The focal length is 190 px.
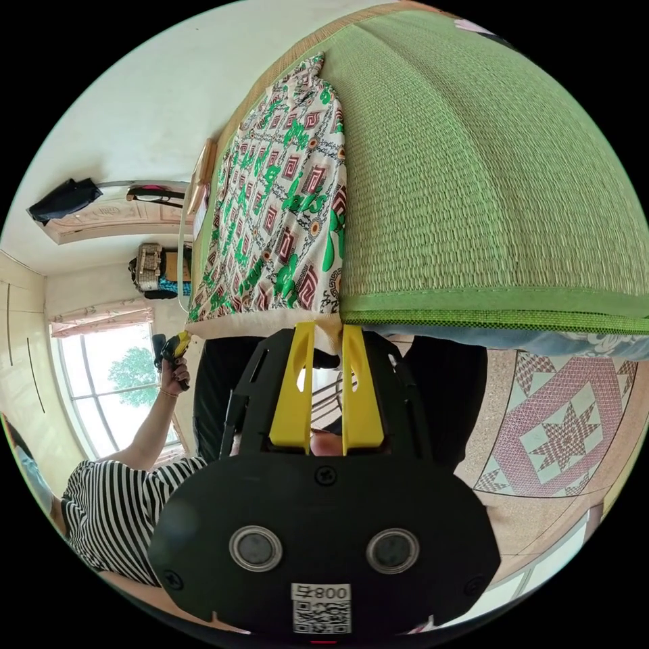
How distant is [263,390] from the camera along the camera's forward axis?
75 millimetres

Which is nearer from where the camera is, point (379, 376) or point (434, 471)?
point (434, 471)

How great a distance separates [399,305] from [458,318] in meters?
0.043

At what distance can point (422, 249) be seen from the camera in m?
0.118

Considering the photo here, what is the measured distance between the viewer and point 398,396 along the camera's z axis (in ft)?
0.241

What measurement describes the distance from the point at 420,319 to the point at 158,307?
306.0 centimetres

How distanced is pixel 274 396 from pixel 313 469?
3.5 centimetres

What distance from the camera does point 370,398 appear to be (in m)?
0.074

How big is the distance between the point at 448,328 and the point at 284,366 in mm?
105

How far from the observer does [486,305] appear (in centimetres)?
9.0

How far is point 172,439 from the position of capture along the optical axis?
6.873 ft

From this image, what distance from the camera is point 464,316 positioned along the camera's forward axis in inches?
3.95

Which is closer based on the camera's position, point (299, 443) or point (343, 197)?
point (299, 443)

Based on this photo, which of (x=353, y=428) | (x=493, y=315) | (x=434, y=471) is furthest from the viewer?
(x=493, y=315)

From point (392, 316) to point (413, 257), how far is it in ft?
0.153

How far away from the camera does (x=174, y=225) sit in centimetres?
141.3

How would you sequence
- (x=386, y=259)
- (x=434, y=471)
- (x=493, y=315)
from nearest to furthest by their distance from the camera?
1. (x=434, y=471)
2. (x=493, y=315)
3. (x=386, y=259)

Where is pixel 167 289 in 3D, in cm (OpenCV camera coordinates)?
(-201.2, -49.3, 185.3)

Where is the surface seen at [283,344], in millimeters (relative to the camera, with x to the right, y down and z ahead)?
(-23, 8, 99)

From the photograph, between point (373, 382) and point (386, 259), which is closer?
point (373, 382)

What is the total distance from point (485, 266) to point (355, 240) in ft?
0.354

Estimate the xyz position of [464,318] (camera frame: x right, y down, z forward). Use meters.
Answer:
(0.086, -0.006, 0.100)

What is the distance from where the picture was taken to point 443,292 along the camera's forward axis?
110 millimetres
